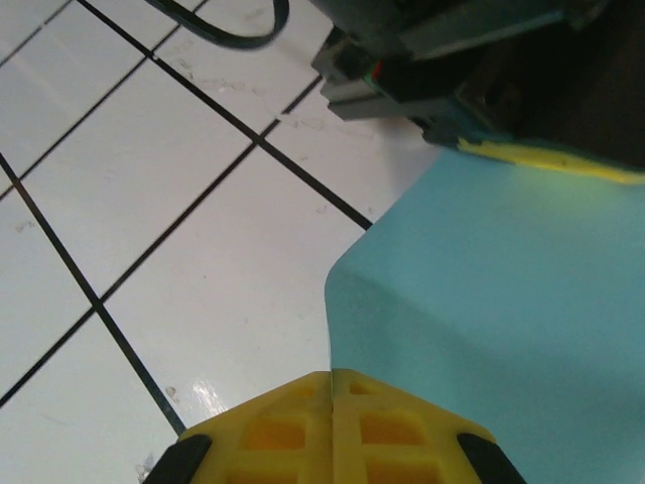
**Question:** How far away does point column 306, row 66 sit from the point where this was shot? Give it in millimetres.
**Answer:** 186 mm

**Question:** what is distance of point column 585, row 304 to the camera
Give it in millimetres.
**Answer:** 121 mm

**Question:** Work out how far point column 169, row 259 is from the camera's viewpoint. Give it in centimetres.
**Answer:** 17 cm

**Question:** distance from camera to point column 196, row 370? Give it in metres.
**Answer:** 0.15 m

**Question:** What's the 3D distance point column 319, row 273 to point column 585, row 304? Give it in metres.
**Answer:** 0.09 m

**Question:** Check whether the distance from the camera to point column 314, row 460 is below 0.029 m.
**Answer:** No

